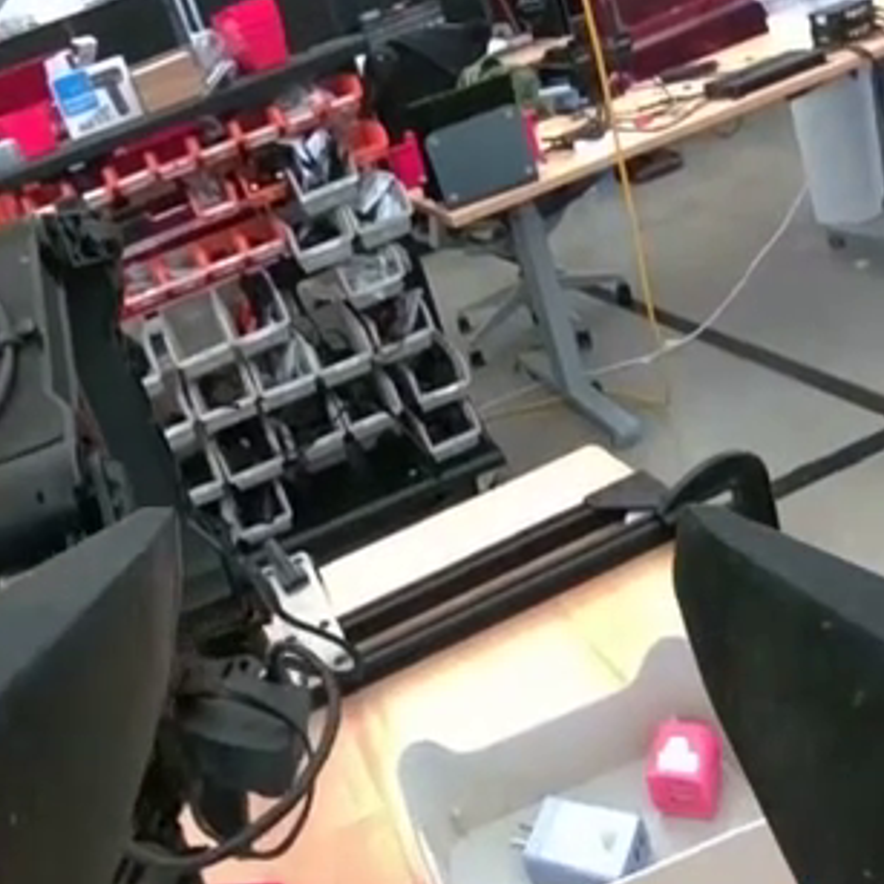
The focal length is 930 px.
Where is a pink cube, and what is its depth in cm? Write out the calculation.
Position in the image: (686, 744)
Endpoints: (682, 721), (682, 816)
Apparent size = 816 − 721 = 95 px
Physical size ≈ 5.1 cm
Depth = focal length × physical size ÷ apparent size = 930 × 5.1 ÷ 95 = 49.9 cm
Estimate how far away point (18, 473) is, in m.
0.438
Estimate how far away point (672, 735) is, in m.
0.534
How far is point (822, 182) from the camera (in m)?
3.227
